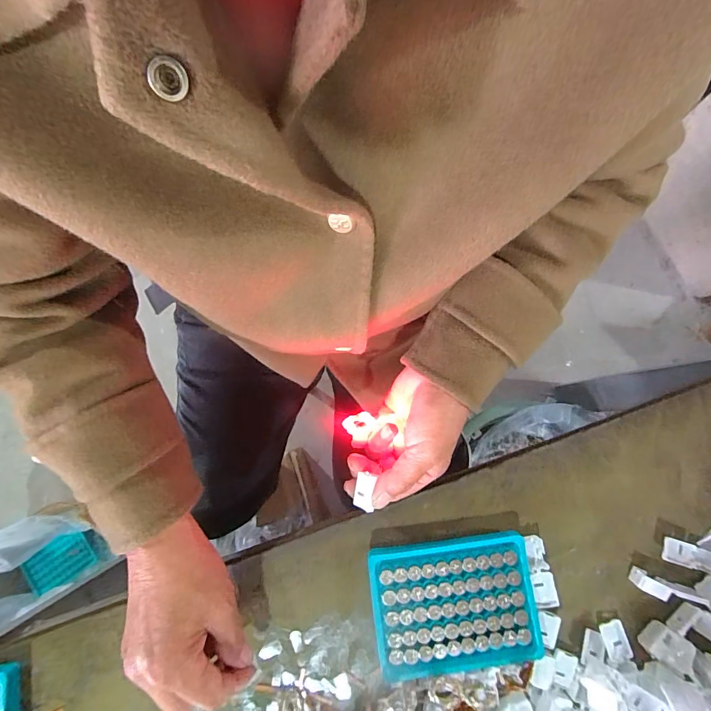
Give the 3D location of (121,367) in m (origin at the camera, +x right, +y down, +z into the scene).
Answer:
(-0.173, 0.009, 0.276)

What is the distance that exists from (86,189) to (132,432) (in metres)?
0.172

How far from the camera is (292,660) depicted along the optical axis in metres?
0.309

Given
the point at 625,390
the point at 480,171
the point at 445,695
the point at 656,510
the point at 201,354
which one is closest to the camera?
the point at 480,171

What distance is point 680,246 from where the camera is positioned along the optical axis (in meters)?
1.026

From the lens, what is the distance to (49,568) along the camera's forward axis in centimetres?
76.9

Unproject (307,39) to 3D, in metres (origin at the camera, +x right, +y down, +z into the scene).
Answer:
(-0.014, -0.096, 0.113)

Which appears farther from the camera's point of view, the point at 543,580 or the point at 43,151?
the point at 543,580

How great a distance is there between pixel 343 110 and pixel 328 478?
0.905 metres

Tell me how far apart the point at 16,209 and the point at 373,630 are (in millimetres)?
379

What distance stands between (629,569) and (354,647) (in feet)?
0.799

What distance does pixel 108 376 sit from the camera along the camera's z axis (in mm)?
268

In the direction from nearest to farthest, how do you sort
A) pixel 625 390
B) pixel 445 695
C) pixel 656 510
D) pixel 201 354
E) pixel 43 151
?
1. pixel 43 151
2. pixel 445 695
3. pixel 656 510
4. pixel 201 354
5. pixel 625 390

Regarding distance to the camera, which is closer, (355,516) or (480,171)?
(480,171)

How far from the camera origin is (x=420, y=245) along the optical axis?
213mm

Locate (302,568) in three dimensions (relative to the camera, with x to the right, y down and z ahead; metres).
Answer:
(-0.046, 0.183, 0.321)

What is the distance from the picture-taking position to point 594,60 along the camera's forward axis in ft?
0.479

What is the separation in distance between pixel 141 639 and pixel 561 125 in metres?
0.367

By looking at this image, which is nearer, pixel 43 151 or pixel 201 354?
pixel 43 151

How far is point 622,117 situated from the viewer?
0.503ft

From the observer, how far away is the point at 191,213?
0.178m

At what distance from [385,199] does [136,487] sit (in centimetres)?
24.8

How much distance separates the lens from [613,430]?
0.349 m
